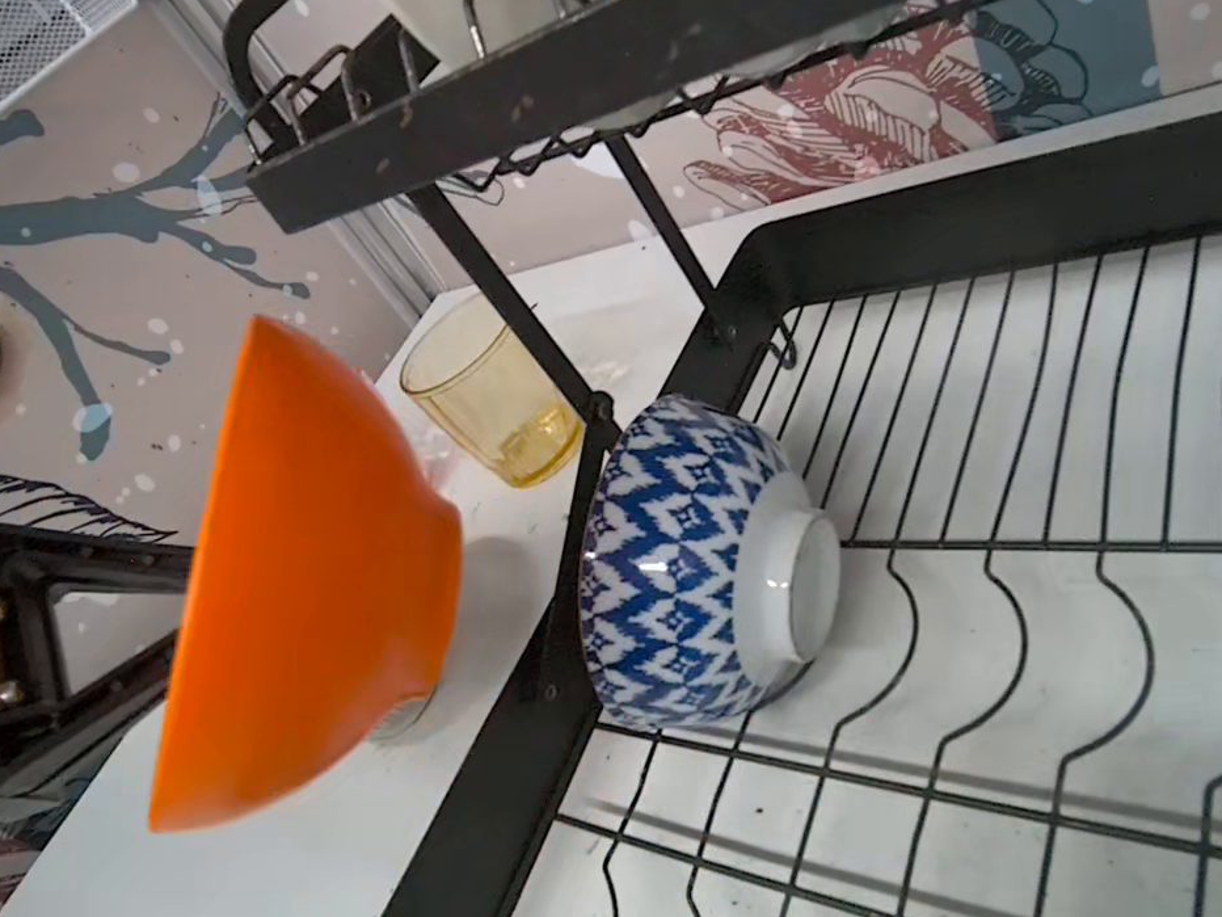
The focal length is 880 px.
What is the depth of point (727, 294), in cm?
43.4
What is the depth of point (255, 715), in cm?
20.4
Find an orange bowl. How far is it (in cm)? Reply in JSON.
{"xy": [329, 549], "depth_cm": 21.4}
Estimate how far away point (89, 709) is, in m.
0.230
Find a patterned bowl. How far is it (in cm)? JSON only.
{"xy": [713, 554], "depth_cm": 27.4}
